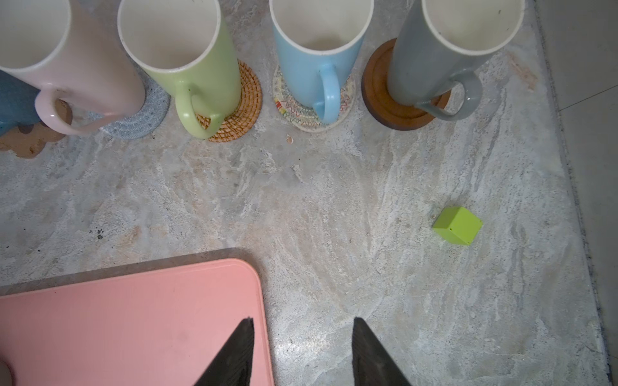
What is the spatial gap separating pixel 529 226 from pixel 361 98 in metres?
0.257

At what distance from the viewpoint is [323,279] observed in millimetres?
266

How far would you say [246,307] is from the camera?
0.858 feet

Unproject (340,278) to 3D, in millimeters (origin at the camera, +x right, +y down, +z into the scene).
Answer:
(50, 84, 266)

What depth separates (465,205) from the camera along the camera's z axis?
27.2 centimetres

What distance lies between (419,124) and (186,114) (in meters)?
0.259

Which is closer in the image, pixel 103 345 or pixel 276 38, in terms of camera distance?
pixel 276 38

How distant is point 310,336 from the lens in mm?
261

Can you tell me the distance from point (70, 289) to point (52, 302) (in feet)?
0.085

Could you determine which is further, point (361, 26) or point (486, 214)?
point (486, 214)

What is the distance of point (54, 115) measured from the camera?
0.189 meters

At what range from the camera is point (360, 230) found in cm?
27.0

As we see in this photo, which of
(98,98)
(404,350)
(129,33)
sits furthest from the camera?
(404,350)

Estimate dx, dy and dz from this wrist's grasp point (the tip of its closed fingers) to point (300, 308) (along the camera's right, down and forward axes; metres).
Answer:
(0.000, 0.067, 0.168)

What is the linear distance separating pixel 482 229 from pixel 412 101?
17.2cm

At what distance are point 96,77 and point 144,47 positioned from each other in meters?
0.061

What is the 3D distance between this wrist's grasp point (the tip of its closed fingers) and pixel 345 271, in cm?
18.2

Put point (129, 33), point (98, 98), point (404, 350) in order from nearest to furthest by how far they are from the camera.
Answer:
point (129, 33) < point (98, 98) < point (404, 350)

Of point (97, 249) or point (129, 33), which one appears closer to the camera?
point (129, 33)

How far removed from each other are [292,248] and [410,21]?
23.9 cm

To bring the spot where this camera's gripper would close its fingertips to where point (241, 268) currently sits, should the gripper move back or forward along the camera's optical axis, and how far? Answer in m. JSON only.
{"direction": "forward", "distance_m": 0.169}

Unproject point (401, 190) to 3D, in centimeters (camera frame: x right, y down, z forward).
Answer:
(12.9, -1.6, 27.3)

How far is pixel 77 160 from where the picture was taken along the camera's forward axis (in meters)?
0.281

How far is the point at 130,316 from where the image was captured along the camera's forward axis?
0.863 ft

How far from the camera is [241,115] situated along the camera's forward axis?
27.3cm

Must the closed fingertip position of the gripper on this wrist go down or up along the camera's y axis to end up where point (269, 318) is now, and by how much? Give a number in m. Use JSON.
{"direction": "down", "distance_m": 0.078}

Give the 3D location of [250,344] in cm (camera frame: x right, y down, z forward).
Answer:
(-1.9, 5.0, 8.4)
